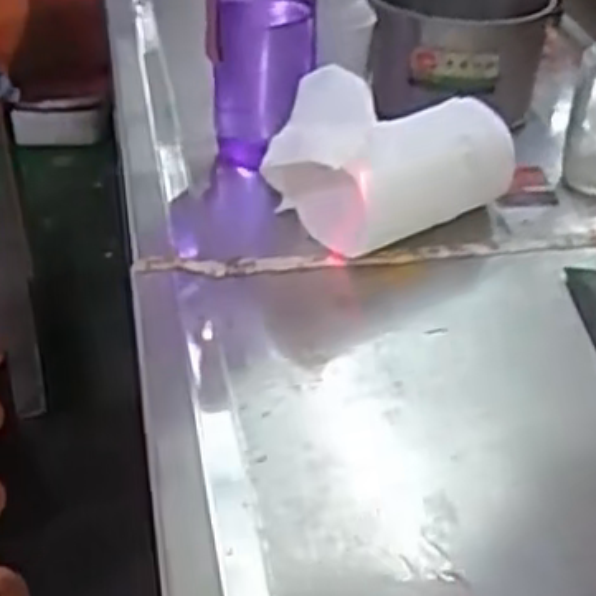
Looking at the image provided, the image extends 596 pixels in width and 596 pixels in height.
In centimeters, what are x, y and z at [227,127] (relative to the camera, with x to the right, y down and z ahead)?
(-5.0, -12.1, 74.8)

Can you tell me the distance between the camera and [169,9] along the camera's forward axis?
111.1 cm

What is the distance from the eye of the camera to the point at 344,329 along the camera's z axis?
589 mm

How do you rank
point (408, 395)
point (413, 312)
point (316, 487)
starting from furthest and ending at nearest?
point (413, 312) → point (408, 395) → point (316, 487)

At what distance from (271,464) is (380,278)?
7.21 inches

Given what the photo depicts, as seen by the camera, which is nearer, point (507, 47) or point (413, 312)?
point (413, 312)

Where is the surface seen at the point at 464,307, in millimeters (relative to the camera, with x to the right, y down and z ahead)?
(96, 6, 605)

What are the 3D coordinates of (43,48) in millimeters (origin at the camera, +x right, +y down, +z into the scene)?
(-387, -380, 1601)

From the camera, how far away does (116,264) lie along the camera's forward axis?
1.902 m

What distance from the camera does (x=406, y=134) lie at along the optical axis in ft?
2.216

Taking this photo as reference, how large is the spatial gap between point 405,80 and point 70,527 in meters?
0.700

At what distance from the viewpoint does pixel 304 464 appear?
49.0 centimetres

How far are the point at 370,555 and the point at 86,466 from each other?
887 mm

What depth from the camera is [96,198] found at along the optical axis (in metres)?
2.015

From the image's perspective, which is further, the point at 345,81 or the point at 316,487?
the point at 345,81

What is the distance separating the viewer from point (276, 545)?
0.452m

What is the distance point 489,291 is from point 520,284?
19 millimetres

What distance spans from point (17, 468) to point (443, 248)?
799 mm

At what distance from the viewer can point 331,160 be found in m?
0.599

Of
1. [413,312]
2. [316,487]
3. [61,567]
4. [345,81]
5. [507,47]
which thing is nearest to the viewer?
[316,487]

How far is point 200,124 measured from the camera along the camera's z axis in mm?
1307

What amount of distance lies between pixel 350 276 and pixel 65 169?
162.7 centimetres

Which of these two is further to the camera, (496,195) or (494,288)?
(496,195)
